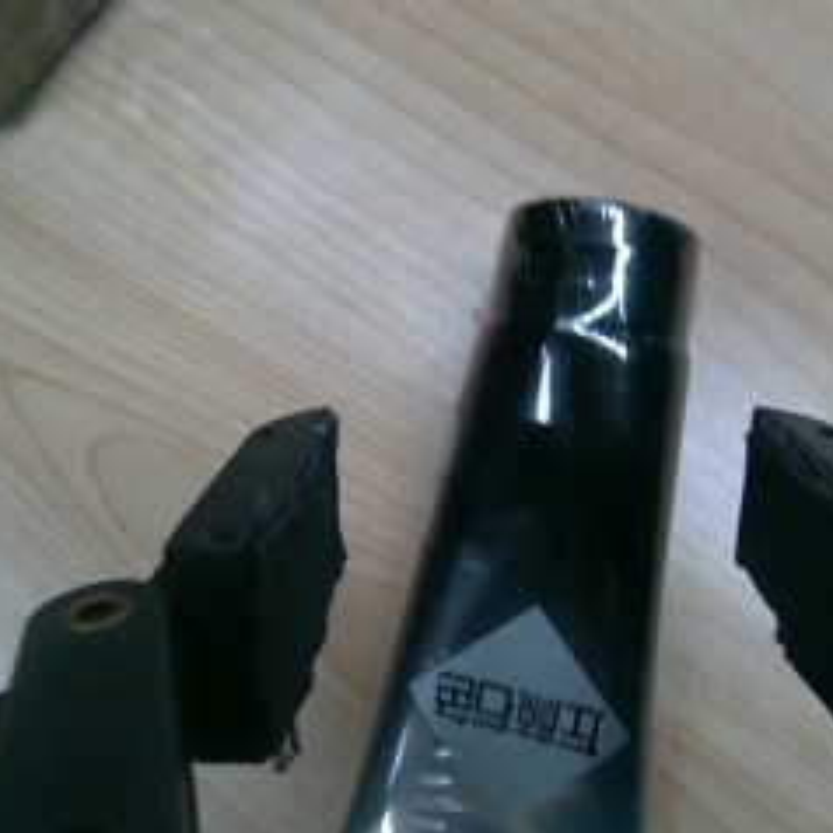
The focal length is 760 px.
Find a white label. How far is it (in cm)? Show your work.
Pixel: (509, 701)
Endpoints: (469, 645), (566, 782)
Size in the image = sqrt((566 - 469)**2 + (782 - 645)**2) = 168 px
Physical size ~ 2.6 cm
Depth = focal length * physical size / size in the image = 760 * 2.6 / 168 = 11.8 cm
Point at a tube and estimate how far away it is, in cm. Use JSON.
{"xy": [505, 757], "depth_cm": 11.8}
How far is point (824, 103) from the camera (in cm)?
17.3
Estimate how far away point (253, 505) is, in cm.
7.7
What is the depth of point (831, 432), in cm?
9.3
